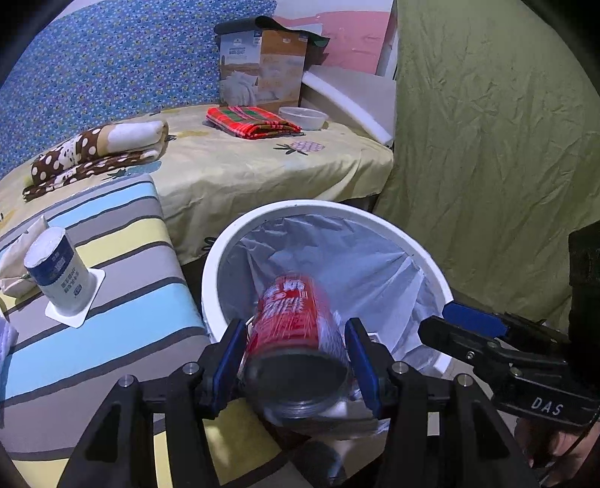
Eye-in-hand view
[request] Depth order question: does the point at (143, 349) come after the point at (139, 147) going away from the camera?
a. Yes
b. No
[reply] b
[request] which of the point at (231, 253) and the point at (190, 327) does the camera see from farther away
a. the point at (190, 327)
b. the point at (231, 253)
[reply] b
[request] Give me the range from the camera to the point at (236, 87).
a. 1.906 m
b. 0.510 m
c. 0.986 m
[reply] c
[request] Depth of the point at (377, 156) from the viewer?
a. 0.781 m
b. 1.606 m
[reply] a
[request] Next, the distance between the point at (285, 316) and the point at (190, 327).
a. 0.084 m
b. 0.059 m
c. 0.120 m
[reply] a
